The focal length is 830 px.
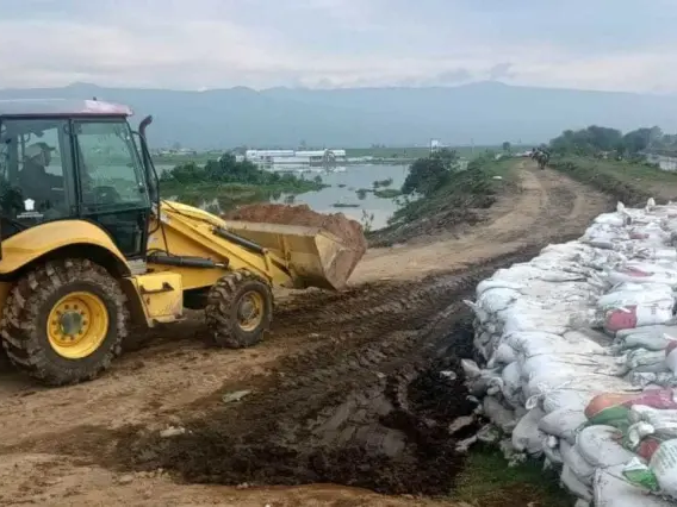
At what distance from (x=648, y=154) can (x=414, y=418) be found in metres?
47.8

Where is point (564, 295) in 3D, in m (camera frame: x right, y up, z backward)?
(1.92, -0.36, -7.04)

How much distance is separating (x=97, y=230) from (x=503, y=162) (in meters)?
30.6

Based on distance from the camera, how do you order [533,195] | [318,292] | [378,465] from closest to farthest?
[378,465] → [318,292] → [533,195]

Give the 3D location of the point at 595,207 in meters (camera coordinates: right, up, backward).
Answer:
(5.61, 1.00, -18.11)

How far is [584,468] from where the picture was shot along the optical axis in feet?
13.6

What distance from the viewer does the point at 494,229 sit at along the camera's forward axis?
15070 mm

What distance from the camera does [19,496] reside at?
14.4ft

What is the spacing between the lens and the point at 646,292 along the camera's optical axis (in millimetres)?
6233

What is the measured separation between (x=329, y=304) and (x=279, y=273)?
4.08ft

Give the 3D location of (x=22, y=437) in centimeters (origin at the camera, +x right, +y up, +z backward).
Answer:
(-200, -116, -525)

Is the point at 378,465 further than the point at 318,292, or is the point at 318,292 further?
the point at 318,292

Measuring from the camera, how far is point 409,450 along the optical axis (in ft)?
17.7

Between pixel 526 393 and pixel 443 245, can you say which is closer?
pixel 526 393

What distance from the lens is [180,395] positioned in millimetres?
6112

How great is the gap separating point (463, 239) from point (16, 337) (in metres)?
9.31

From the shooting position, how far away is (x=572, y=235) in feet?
47.3

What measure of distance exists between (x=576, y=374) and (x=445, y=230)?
34.5ft

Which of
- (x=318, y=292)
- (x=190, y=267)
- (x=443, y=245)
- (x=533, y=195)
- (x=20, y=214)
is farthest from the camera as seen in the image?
(x=533, y=195)

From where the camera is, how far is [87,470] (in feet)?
15.7

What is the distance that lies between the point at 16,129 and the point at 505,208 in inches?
526

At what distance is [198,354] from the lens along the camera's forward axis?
707 centimetres

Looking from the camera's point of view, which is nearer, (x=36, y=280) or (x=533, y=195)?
(x=36, y=280)
